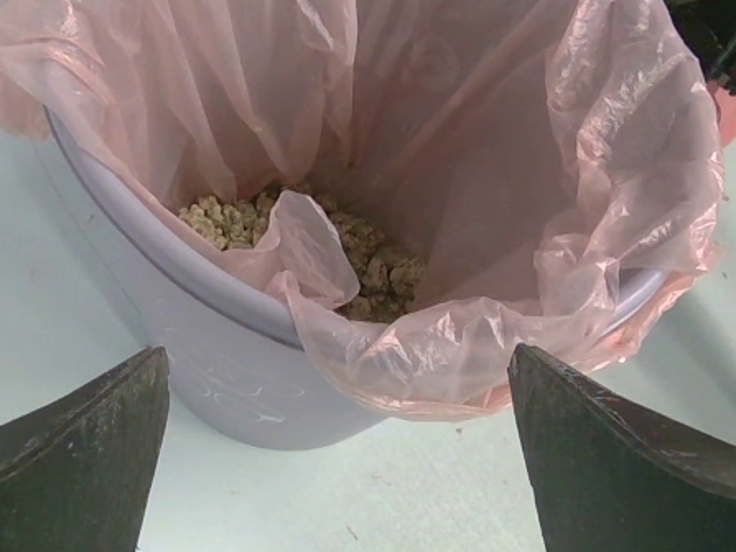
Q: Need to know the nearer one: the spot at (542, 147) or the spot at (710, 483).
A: the spot at (710, 483)
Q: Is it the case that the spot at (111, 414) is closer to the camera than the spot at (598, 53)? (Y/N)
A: Y
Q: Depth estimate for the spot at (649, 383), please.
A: 517 millimetres
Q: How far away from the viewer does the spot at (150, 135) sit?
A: 304 millimetres
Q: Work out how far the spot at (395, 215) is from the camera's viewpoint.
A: 442 millimetres
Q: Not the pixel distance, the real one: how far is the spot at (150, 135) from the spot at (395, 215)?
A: 186 millimetres
